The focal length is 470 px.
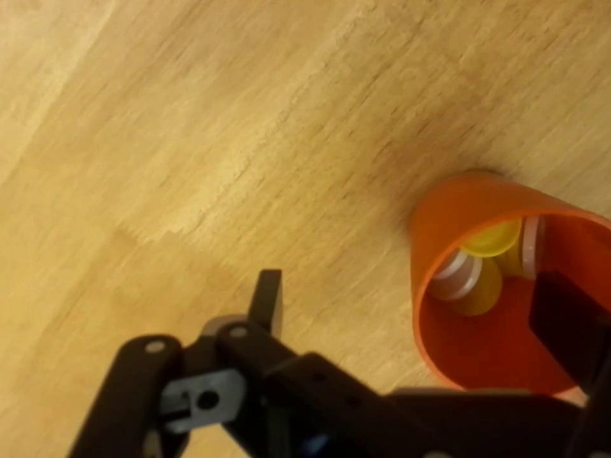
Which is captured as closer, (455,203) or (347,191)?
(455,203)

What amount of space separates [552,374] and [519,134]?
107mm

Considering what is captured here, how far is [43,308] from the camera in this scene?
0.27 m

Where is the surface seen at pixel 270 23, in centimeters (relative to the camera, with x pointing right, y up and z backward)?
(-1.5, 8.8, -20.2)

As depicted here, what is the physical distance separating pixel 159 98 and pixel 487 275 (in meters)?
0.17

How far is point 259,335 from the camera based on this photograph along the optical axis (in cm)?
11.5

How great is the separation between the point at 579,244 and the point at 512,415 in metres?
0.11

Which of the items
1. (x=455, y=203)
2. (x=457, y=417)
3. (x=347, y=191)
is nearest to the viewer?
(x=457, y=417)

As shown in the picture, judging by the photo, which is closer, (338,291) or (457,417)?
(457,417)

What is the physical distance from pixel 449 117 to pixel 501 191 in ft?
0.18

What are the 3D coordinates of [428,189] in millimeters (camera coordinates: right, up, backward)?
(60, 19, -226)

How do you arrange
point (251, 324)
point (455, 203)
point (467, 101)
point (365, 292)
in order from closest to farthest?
point (251, 324) < point (455, 203) < point (467, 101) < point (365, 292)

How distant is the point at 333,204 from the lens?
0.762 ft

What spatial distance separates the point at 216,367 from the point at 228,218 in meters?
0.13

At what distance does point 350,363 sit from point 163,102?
172 mm

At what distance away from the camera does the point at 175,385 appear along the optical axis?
0.336 ft

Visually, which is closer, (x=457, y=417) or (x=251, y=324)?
(x=457, y=417)

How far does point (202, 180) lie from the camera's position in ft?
0.76

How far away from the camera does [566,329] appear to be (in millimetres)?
137

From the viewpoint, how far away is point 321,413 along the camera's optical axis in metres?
0.08

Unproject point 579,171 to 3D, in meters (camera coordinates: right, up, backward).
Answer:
(0.130, 0.027, -0.218)

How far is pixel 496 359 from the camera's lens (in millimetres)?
183

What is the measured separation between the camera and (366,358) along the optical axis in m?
0.27
